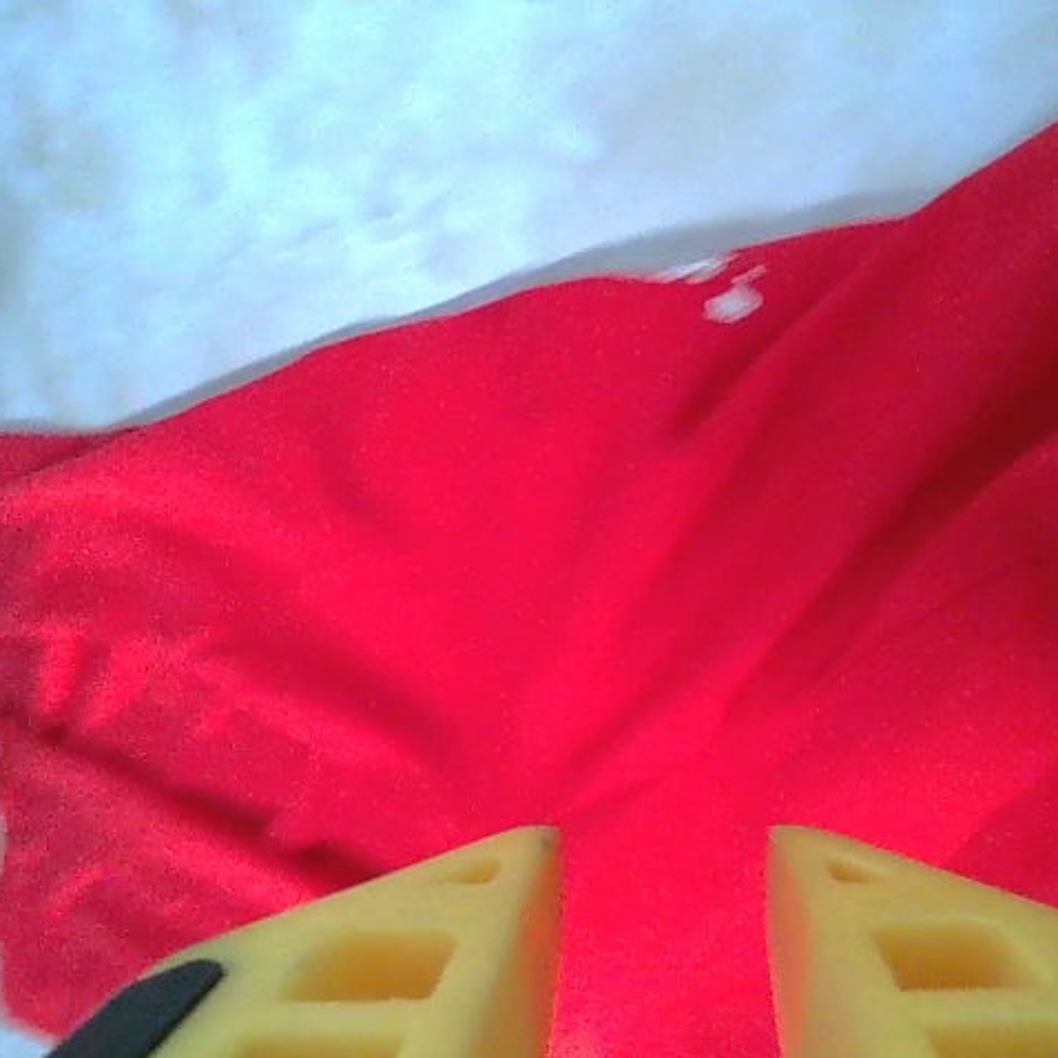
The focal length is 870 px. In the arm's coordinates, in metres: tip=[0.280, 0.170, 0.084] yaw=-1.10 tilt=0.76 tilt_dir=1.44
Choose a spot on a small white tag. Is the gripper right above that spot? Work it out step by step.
Small white tag: at (731, 304)
Going straight down, the gripper lands at: (910, 732)
Offset right in the image ≈ -0.036 m
Offset up in the image ≈ 0.075 m
Image right, in the arm's axes = (cos(yaw), sin(yaw)) = (cos(-1.10), sin(-1.10)) = (0.454, -0.891)
Image up, in the arm's axes = (-sin(yaw), cos(yaw)) = (0.891, 0.454)
Move = offset right · image right + offset up · image up = -0.036 · (0.454, -0.891) + 0.075 · (0.891, 0.454) = (0.050, 0.066) m
Goal = tip + move = (0.280, 0.170) + (0.050, 0.066) = (0.330, 0.236) m
Distance to move = √(0.050² + 0.066²) = 0.083 m
Lined up (within 0.02 m)? 0.083 ≥ 0.02, so no
